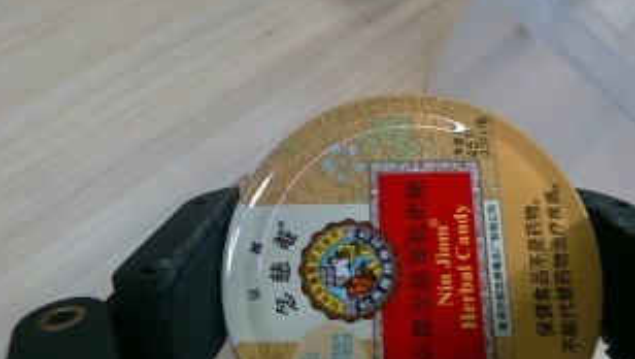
Length of the straight line joining the round gold candy tin @ column 419, row 197 and the point at column 1, row 5? The vector from the round gold candy tin @ column 419, row 197 to the point at column 1, row 5 has a length of 0.239 m.
Is the point at column 71, row 168 located more distant from the camera compared to the round gold candy tin @ column 419, row 197? Yep
Find the distance between the point at column 1, row 5 and the camera. The depth of the point at column 1, row 5 is 0.228 m.
Find the depth of the point at column 553, row 221. In this image, the depth of the point at column 553, row 221 is roughly 0.077 m.
Please identify which of the point at column 574, row 209 and the point at column 95, row 50 is nearest the camera. Checking the point at column 574, row 209 against the point at column 95, row 50, the one with less depth is the point at column 574, row 209.
Estimate depth: the point at column 15, row 197. By my estimate, the point at column 15, row 197 is 0.197 m from the camera.
depth of the point at column 99, row 83 The camera depth at the point at column 99, row 83 is 0.217 m.
How far is the point at column 99, row 83 located from the point at column 71, row 168? The point at column 99, row 83 and the point at column 71, row 168 sit about 0.042 m from each other.
